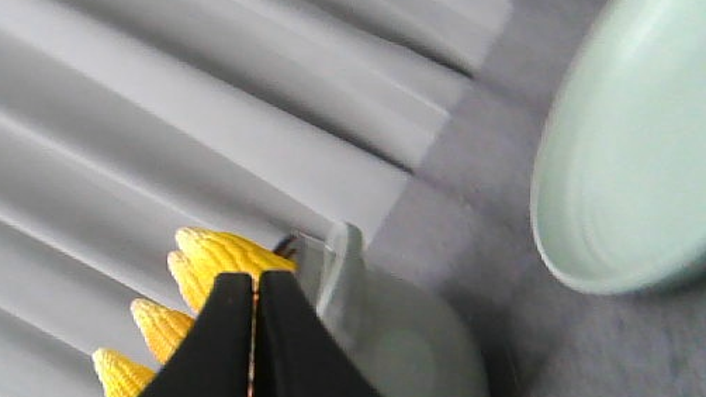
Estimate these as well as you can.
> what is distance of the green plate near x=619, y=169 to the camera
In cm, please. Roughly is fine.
about 36 centimetres
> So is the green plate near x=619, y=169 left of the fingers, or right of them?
right
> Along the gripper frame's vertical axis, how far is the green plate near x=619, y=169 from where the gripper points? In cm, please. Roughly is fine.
down: 7 centimetres
